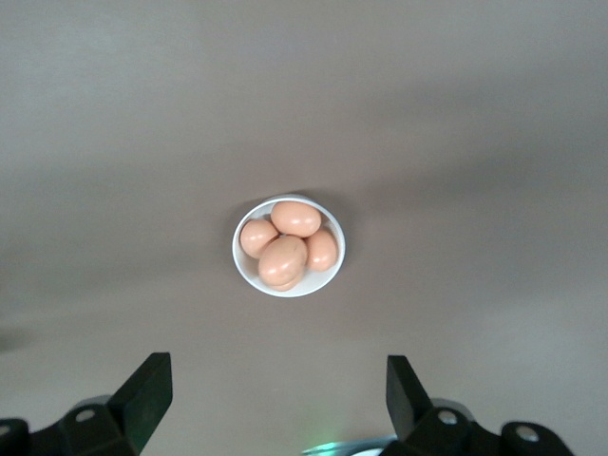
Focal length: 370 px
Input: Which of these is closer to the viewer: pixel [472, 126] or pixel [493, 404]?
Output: Pixel [472, 126]
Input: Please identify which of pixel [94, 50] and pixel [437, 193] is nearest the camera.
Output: Pixel [94, 50]
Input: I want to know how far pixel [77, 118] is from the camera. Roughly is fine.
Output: 38 centimeters
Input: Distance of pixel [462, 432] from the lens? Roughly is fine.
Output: 10 centimeters
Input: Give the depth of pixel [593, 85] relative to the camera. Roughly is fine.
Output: 38 centimeters
